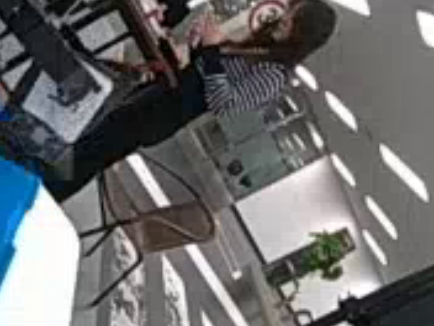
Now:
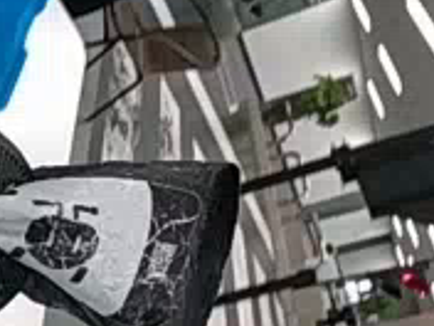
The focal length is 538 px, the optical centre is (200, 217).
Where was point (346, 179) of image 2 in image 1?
out of view
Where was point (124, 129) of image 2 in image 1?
[130, 310]
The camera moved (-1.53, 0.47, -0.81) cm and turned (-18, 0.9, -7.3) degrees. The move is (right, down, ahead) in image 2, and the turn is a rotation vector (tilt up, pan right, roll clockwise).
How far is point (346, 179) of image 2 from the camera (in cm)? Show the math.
Match in image 1: out of view, so can't triangulate
Estimated depth ≈ 197.5 cm
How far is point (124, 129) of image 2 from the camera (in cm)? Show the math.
Match in image 1: (130, 310)
Lens distortion: small
Corrected for the turn = (130, 310) rotated by (18, -0.9, 7.3) degrees = (121, 130)
Shift in x = 121 − 124 = -3 px, too small to triangulate
Estimated depth ≈ 322.6 cm
